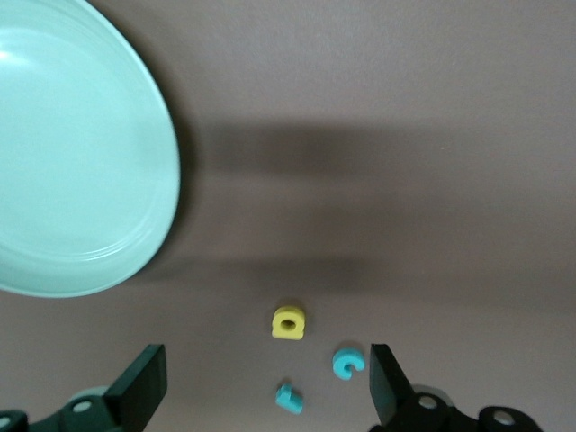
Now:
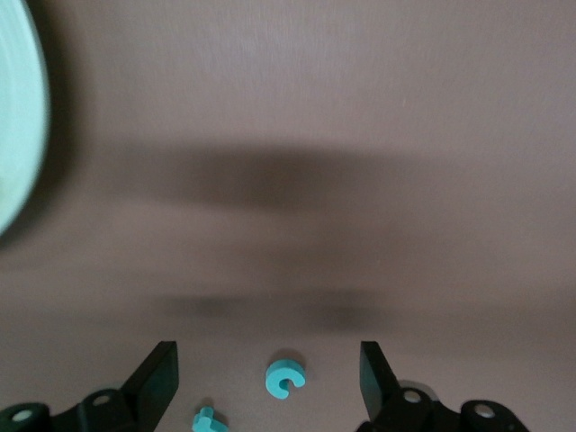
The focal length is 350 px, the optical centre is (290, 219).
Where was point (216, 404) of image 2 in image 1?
[293, 382]
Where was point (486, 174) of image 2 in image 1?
[514, 199]
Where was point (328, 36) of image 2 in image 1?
[380, 102]
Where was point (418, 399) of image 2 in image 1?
on the gripper
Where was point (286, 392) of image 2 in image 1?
[349, 375]
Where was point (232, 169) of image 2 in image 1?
[306, 205]
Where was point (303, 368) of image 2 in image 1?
[363, 355]
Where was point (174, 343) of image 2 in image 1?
on the gripper
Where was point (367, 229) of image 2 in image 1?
[414, 246]
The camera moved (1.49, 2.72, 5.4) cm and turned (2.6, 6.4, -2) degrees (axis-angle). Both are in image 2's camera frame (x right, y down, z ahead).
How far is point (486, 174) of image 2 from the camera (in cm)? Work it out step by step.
Match in image 1: (514, 199)
Lens distortion: small
Without the rotation = (514, 199) rotated by (-2.6, -6.4, 2) degrees = (462, 222)
Shift in y = 222 - 174 = 48 px
Pixels from centre = 222 - 219 = 3 px
Depth = (focal length * move down - pixels from centre * move ahead) / shift = (350 * 2.72 - 3 * 5.4) / 48 = (952 - 16.2) / 48 = 935.8 / 48 = 19.5 cm
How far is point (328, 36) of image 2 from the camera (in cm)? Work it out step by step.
Match in image 1: (380, 102)
Lens distortion: small
Without the rotation = (380, 102) rotated by (-2.6, -6.4, 2) degrees = (342, 124)
Shift in y = 124 - 36 = 88 px
Pixels from centre = 124 - 219 = -95 px
Depth = (focal length * move down - pixels from centre * move ahead) / shift = (350 * 2.72 - (-95) * 5.4) / 88 = (952 - (-513)) / 88 = 1465 / 88 = 16.6 cm
